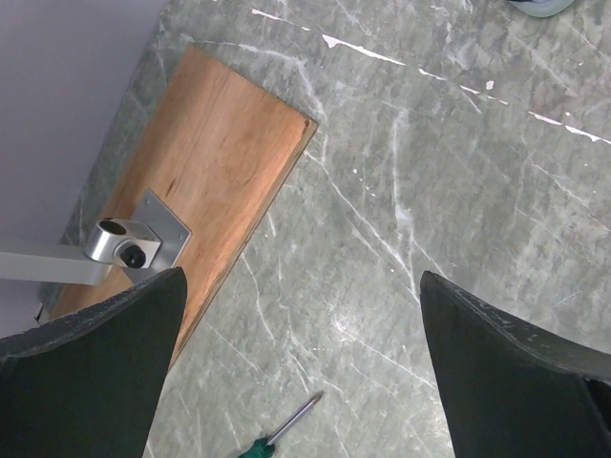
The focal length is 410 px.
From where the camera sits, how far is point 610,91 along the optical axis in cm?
27.2

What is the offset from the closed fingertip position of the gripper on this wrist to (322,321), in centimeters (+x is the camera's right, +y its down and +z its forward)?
(1.6, 6.4, 22.0)

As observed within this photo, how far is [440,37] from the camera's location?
1.123 ft

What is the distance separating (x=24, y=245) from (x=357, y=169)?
320 mm

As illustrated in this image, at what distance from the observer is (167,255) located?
1.532ft

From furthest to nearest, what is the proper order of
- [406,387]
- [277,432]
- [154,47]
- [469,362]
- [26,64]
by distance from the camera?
1. [154,47]
2. [26,64]
3. [277,432]
4. [406,387]
5. [469,362]

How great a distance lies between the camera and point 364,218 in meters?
0.360

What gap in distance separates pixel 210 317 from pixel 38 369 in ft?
1.243

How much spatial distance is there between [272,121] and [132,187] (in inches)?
8.68

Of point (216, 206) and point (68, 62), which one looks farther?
point (68, 62)

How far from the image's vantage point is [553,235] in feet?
0.917

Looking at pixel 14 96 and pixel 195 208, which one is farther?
pixel 14 96

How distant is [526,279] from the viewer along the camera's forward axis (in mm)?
285

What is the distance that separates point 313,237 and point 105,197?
0.345m

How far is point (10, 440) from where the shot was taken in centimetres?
6.7

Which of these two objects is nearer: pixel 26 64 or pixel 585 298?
pixel 585 298

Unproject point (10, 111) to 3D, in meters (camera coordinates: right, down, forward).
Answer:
(-0.354, -0.141, 0.502)

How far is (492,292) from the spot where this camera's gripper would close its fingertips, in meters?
0.204

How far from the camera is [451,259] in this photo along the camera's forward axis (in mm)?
315

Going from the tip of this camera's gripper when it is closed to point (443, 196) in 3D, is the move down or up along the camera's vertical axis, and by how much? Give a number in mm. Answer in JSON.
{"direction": "up", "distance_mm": 45}

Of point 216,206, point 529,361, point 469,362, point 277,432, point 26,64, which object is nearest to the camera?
point 529,361

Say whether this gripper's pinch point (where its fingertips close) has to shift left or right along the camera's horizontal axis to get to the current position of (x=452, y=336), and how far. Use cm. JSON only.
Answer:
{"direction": "right", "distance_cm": 4.2}

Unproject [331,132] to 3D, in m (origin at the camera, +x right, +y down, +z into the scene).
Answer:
(0.025, -0.091, 0.389)

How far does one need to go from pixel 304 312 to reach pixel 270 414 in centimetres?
10.3

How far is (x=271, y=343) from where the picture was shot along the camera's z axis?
39.6 cm

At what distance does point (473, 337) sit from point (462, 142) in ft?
0.846

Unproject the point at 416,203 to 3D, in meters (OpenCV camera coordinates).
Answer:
(0.092, -0.021, 0.336)
